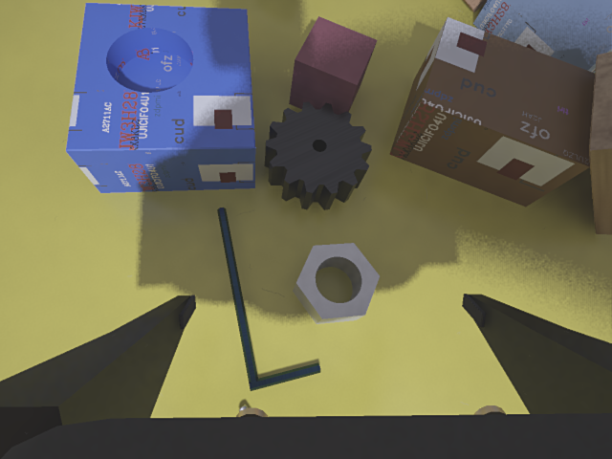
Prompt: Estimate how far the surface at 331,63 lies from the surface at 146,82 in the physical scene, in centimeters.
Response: 8.8 centimeters

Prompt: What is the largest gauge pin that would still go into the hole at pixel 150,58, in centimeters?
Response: 3.7 centimeters

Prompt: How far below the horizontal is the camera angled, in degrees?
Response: 68°

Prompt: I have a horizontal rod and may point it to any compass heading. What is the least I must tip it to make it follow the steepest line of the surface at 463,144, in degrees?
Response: 90°

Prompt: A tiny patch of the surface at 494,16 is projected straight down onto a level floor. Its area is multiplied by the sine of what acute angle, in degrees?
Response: 0°

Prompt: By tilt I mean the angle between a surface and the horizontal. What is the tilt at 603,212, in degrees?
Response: 90°

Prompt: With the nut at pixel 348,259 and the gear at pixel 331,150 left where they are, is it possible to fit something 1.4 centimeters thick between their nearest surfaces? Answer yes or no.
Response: yes

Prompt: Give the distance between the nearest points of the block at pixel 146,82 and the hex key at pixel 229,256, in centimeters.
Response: 1.1 centimeters

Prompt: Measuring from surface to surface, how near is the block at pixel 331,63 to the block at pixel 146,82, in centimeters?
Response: 2.2 centimeters

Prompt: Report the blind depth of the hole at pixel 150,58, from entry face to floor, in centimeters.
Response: 1.4 centimeters

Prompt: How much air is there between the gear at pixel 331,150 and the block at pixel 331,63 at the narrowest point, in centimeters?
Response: 0.5 centimeters

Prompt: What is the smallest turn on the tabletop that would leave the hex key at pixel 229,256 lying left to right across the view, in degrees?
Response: 76°

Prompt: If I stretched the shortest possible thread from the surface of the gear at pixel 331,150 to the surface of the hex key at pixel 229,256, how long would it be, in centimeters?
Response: 2.6 centimeters

